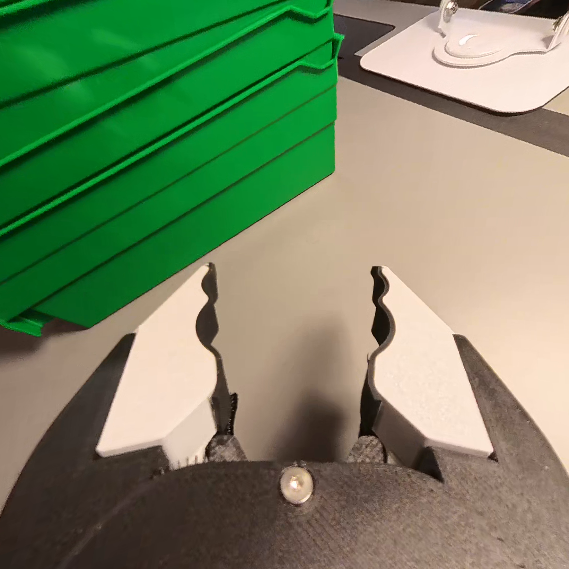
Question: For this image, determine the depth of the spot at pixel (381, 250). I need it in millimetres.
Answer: I'd say 213 mm.

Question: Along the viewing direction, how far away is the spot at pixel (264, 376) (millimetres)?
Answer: It's 185 mm away.

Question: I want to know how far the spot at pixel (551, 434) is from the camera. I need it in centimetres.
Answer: About 13.0 cm.

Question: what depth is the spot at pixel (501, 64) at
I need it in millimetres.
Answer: 288 mm.

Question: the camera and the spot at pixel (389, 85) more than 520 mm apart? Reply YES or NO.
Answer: NO

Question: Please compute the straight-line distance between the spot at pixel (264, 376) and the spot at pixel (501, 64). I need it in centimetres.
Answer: Roughly 39.1 cm in a straight line.

